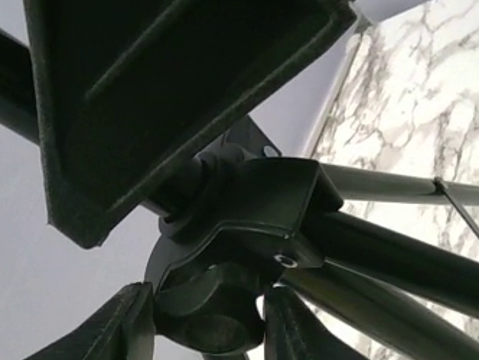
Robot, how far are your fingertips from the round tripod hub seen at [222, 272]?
2 centimeters

